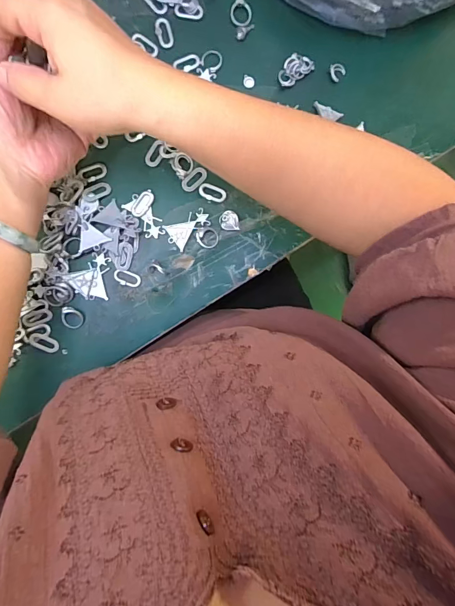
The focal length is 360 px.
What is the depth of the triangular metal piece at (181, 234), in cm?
34.8
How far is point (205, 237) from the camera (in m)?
0.342
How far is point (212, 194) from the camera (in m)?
0.347
